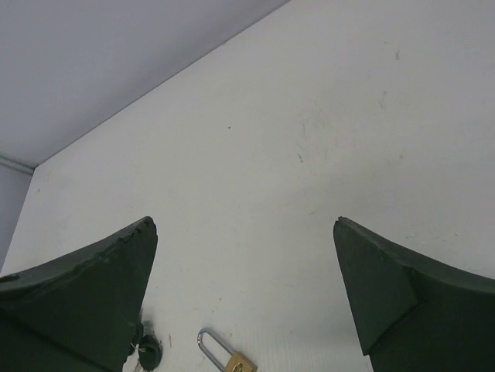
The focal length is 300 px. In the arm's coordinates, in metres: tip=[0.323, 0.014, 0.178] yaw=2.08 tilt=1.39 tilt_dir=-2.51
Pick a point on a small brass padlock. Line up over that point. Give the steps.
Small brass padlock: at (237, 360)
Where the gripper would land: (349, 276)
Error right in the image: about -0.116 m
Error up in the image: about -0.068 m
Image right, in the arm's axes = (cos(yaw), sin(yaw)) = (cos(2.08), sin(2.08)) = (-0.487, 0.873)
Image up, in the arm's axes = (-sin(yaw), cos(yaw)) = (-0.873, -0.487)
Move = error right * image right + error up * image up = -0.116 * (-0.487, 0.873) + (-0.068) * (-0.873, -0.487) = (0.116, -0.068) m
Target = tip + move = (0.323, 0.014) + (0.116, -0.068) = (0.439, -0.054) m
Distance to move = sqrt(0.116^2 + (-0.068)^2) = 0.134 m
Lined up already (within 0.02 m)? 0.134 >= 0.02, so no
